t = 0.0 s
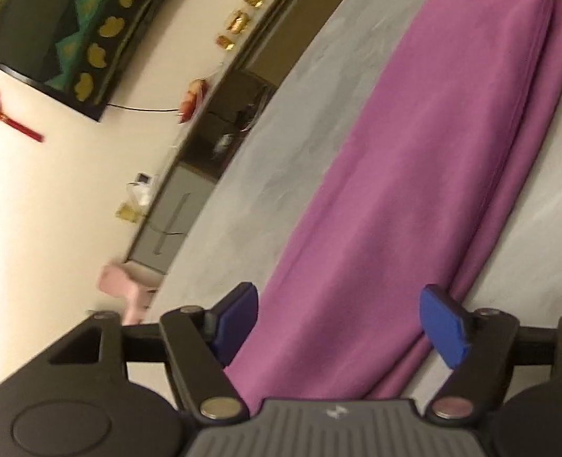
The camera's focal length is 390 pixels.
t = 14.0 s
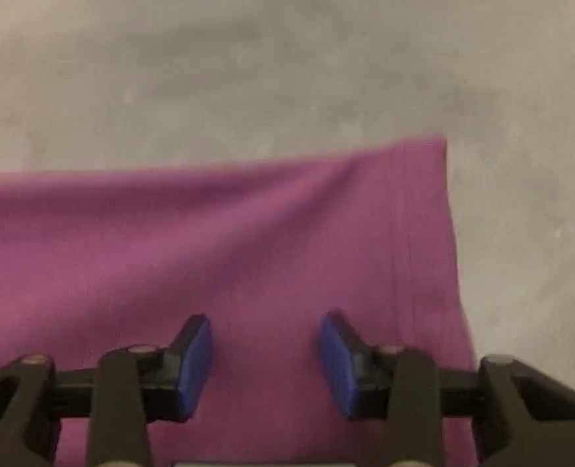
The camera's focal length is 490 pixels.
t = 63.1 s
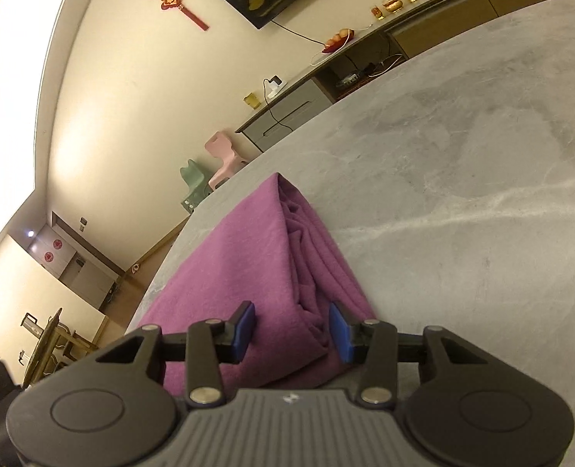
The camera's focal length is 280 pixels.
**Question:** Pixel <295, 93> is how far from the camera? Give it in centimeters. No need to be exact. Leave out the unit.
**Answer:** 154

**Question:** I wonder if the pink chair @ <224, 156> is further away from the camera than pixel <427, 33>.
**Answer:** yes

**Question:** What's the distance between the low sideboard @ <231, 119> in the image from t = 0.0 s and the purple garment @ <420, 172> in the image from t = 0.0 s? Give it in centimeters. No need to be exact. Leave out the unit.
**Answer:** 178

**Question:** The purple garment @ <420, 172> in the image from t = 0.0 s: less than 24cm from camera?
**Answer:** yes

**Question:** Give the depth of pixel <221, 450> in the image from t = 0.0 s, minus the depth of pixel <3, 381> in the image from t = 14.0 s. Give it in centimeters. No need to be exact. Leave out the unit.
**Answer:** -2

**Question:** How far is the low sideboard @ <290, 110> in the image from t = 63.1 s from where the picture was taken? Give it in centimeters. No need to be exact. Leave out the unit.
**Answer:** 163

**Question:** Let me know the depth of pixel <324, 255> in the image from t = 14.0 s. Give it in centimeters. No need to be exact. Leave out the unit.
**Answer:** 16

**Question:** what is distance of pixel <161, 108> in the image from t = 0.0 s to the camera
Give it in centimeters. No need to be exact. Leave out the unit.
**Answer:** 186

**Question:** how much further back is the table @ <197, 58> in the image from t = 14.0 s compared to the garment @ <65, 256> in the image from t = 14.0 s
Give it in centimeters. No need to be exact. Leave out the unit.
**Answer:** 14

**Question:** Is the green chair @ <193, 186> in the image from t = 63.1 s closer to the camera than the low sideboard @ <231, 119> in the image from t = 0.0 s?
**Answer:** no

